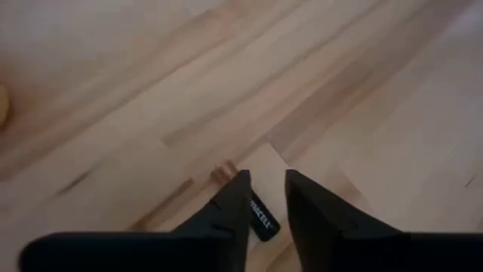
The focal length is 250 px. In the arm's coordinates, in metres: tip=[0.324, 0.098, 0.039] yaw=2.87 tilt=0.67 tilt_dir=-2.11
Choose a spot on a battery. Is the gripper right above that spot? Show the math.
Battery: at (261, 219)
Going straight down, the gripper lands at: (247, 188)
Error right in the picture ~ 0.006 m
Error up in the picture ~ -0.017 m
Picture right, in the arm's axes = (cos(yaw), sin(yaw)) = (cos(2.87), sin(2.87)) = (-0.963, 0.268)
Picture up, in the arm's axes = (-sin(yaw), cos(yaw)) = (-0.268, -0.963)
Move = error right * picture right + error up * picture up = 0.006 * (-0.963, 0.268) + (-0.017) * (-0.268, -0.963) = (-0.001, 0.018) m
Target = tip + move = (0.324, 0.098) + (-0.001, 0.018) = (0.323, 0.116) m
Length of the move = sqrt((-0.001)**2 + 0.018**2) = 0.018 m
Lined up (within 0.02 m)? 0.018 < 0.02, so yes
